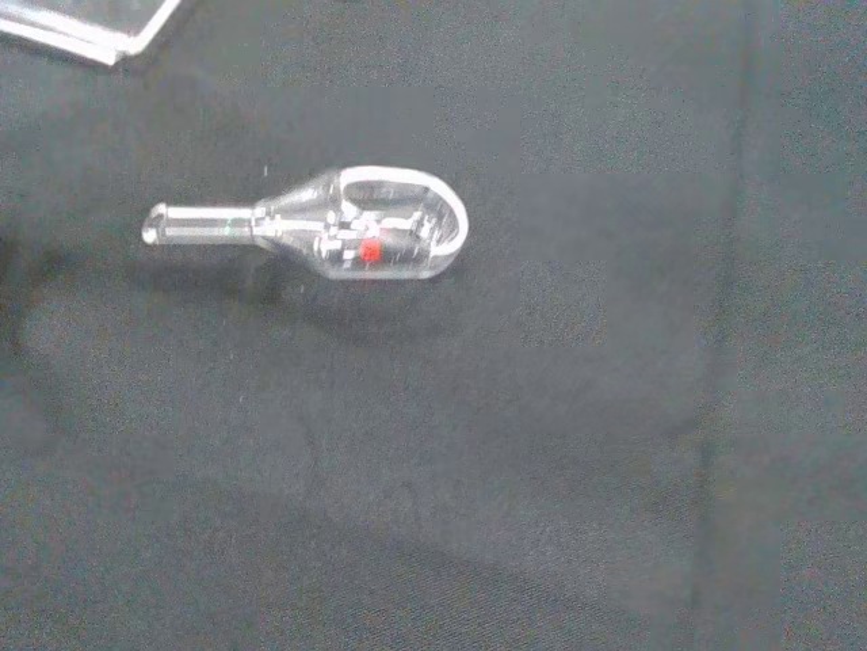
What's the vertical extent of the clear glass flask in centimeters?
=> Its top is 2.9 cm up.
